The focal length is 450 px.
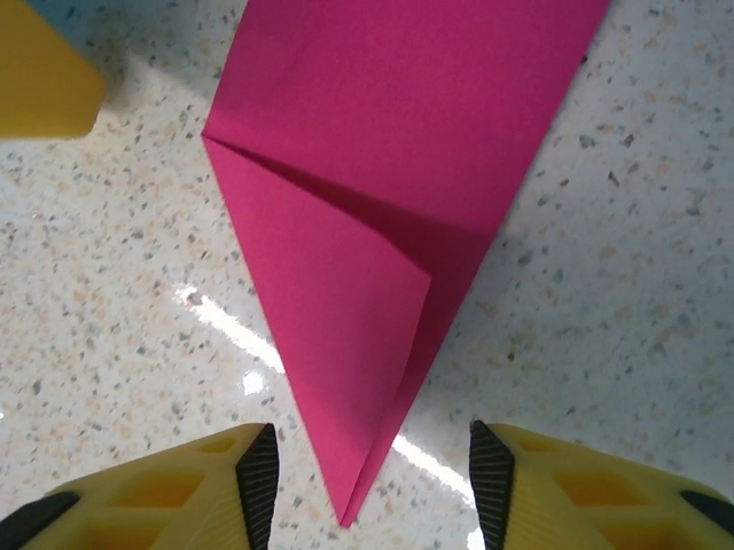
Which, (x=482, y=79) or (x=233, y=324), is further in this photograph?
(x=233, y=324)

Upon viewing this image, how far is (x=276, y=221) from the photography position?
0.138 metres

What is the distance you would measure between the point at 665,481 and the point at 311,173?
11.1 centimetres

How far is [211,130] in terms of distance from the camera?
0.141m

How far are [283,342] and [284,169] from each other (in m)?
0.053

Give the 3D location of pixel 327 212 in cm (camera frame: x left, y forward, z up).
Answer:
(1.2, 13.3, 2.0)

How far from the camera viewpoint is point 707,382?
117mm

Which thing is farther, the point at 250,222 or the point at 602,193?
the point at 250,222

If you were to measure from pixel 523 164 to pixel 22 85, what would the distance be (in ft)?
0.377

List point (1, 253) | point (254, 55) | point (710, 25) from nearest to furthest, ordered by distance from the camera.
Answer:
1. point (710, 25)
2. point (254, 55)
3. point (1, 253)

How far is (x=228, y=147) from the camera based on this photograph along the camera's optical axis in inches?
5.53

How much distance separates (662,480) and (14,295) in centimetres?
20.2

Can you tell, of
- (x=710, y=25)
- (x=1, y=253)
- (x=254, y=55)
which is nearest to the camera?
(x=710, y=25)

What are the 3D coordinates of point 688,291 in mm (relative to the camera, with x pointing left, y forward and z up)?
(-83, 116, -3)

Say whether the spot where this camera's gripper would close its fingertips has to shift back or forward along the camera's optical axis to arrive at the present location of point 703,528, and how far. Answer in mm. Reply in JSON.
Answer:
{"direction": "back", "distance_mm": 38}

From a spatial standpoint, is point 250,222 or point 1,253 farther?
point 1,253

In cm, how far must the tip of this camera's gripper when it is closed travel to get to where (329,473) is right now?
5.7

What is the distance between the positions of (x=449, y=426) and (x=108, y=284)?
0.406 feet

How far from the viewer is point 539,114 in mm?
120

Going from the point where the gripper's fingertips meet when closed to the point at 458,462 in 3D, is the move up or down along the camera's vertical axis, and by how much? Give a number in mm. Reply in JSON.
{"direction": "down", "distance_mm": 20}

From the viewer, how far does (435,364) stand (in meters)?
0.132

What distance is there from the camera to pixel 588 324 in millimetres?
122

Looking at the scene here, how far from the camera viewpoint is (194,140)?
143 mm

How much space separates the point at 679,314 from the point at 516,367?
4.4 cm

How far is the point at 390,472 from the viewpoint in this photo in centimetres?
13.8

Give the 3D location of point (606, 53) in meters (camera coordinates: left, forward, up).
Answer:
(-0.062, 0.115, 0.059)

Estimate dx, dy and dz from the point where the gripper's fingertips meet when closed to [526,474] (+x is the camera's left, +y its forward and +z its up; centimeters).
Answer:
(-2.3, -2.6, 0.5)
